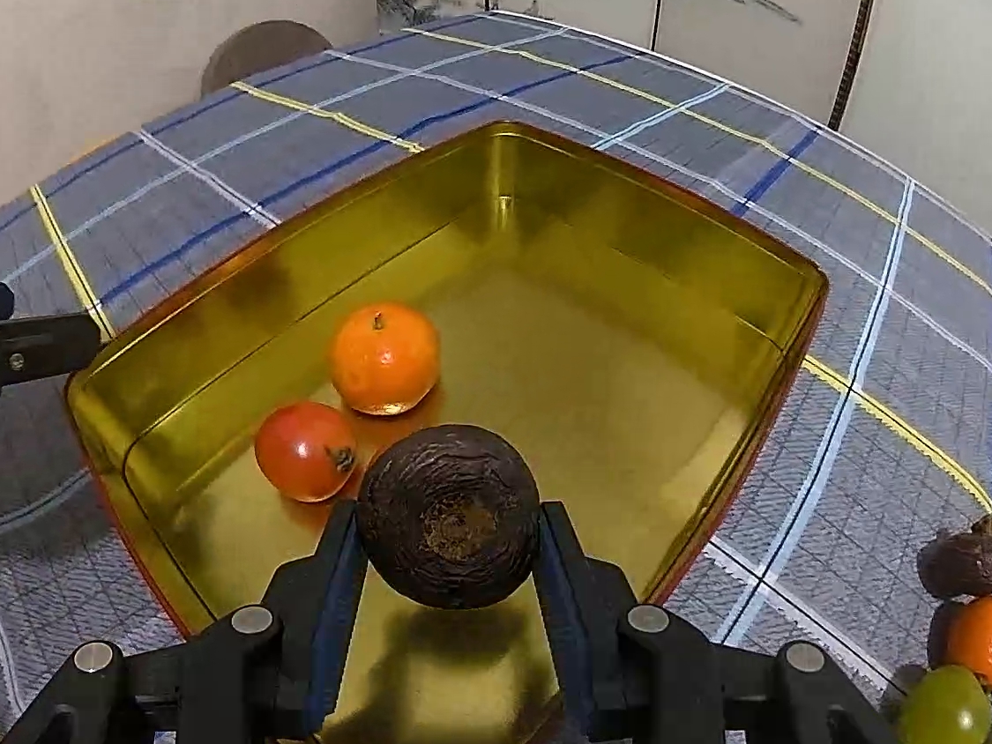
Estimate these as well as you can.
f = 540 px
- If this image were a map with north pointing up, which of the orange fruit at 385,353 or the dark brown wrinkled fruit at 449,504 would lie further north?
= the orange fruit
- If this photo were converted to a disparity image with closer points shown lighter, which would be darker, the dark brown wrinkled fruit at 449,504 or the orange fruit at 385,353?
= the orange fruit
